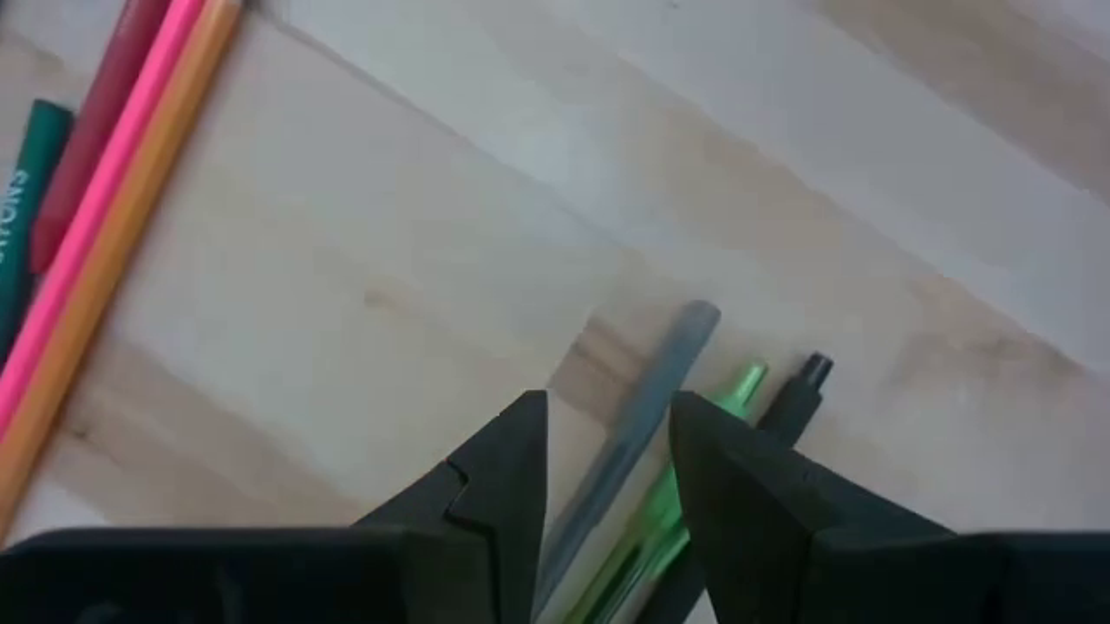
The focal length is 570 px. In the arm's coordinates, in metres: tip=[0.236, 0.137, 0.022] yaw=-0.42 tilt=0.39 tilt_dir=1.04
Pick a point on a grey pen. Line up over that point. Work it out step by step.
Grey pen: at (642, 415)
Spot straight below the gripper: (590, 391)
Offset right in the picture ≈ 0.013 m
Offset up in the picture ≈ -0.006 m
Picture right, in the arm's axes = (cos(yaw), sin(yaw)) = (cos(-0.42), sin(-0.42)) = (0.913, -0.408)
Picture up, in the arm's axes = (-sin(yaw), cos(yaw)) = (0.408, 0.913)
Move = offset right × picture right + offset up × picture up = 0.013 × (0.913, -0.408) + (-0.006) × (0.408, 0.913) = (0.009, -0.011) m
Goal = tip + move = (0.236, 0.137) + (0.009, -0.011) = (0.245, 0.126) m
Length of the move = √(0.009² + (-0.011)²) = 0.014 m
Lined up already (within 0.02 m)? 0.014 < 0.02, so yes
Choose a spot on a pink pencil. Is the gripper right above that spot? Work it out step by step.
Pink pencil: at (78, 240)
Spot straight below the gripper: (590, 391)
Offset right in the picture ≈ -0.130 m
Offset up in the picture ≈ 0.038 m
Picture right, in the arm's axes = (cos(yaw), sin(yaw)) = (cos(-0.42), sin(-0.42)) = (0.913, -0.408)
Picture up, in the arm's axes = (-sin(yaw), cos(yaw)) = (0.408, 0.913)
Move = offset right × picture right + offset up × picture up = -0.130 × (0.913, -0.408) + 0.038 × (0.408, 0.913) = (-0.103, 0.088) m
Goal = tip + move = (0.236, 0.137) + (-0.103, 0.088) = (0.133, 0.225) m
Length of the move = √((-0.103)² + 0.088²) = 0.135 m
Lined up (within 0.02 m)? 0.135 ≥ 0.02, so no
